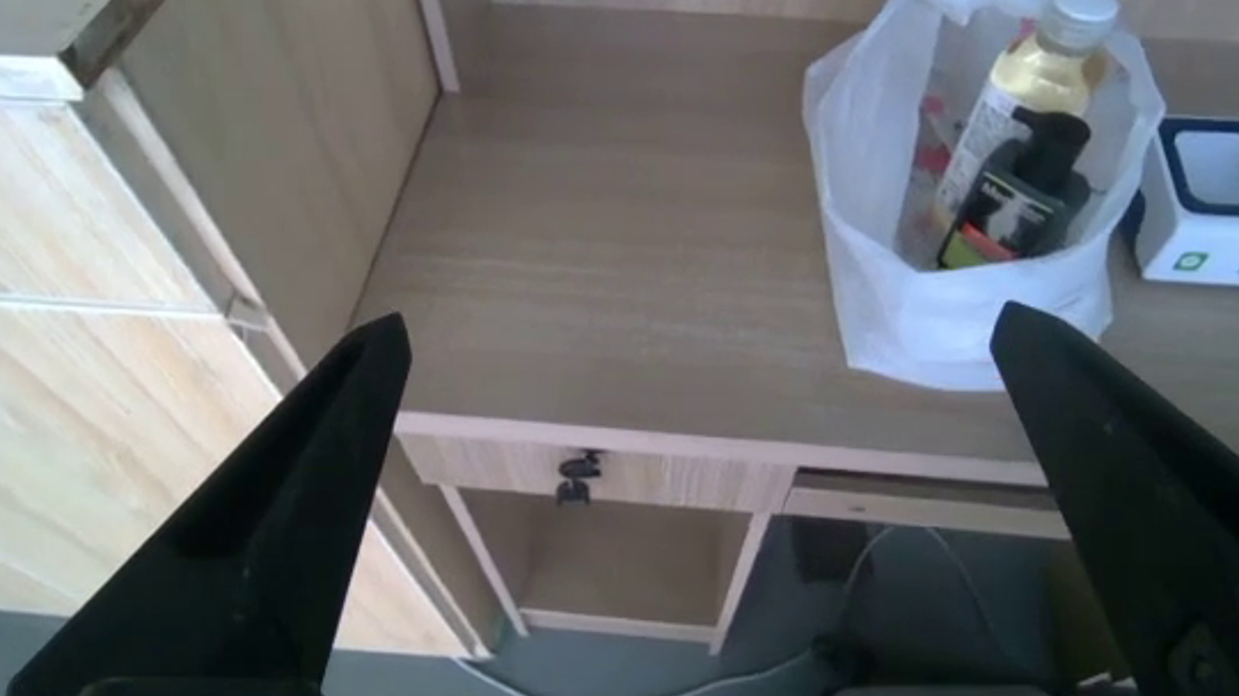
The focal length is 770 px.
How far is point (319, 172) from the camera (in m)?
0.454
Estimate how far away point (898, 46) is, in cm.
54.0
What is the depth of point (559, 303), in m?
0.525
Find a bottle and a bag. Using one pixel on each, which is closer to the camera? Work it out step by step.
Bottle: pixel (1027, 200), depth ≈ 45.8 cm
Bag: pixel (905, 74), depth ≈ 54.7 cm
Comparison: 45.8 < 54.7
Answer: bottle
